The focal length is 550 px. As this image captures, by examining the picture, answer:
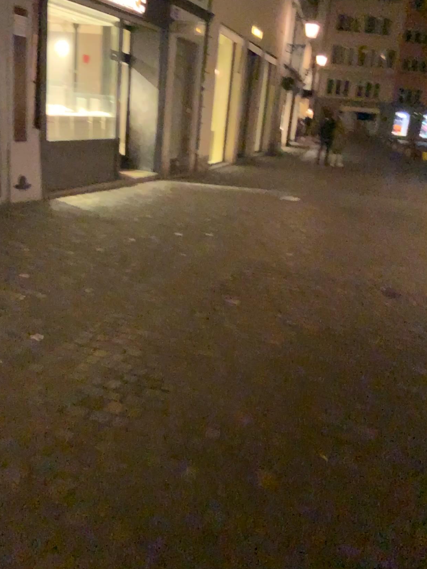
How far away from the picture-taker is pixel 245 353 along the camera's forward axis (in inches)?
136

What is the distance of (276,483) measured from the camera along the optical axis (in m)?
2.23

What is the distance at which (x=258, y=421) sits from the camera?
105 inches

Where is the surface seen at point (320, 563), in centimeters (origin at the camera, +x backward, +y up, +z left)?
(-184, -91, -35)

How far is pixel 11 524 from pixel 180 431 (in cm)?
84

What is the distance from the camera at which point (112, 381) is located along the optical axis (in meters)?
2.93

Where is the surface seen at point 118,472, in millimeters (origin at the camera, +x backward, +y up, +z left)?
(-2191, -739, 375)

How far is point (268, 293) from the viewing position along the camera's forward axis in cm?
468

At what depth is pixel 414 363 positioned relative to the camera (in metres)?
3.54

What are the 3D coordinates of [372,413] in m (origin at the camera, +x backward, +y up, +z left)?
(-2.86, -0.66, -0.81)

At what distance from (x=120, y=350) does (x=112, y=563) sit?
166cm

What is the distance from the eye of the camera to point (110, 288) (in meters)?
4.41

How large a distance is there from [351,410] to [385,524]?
841 mm

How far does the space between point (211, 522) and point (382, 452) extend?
0.96 metres

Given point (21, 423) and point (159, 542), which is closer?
point (159, 542)

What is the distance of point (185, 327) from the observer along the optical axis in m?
3.79

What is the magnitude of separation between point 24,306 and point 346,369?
2199 mm

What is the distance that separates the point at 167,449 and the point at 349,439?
33.9 inches

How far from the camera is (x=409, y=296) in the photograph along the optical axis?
502 cm
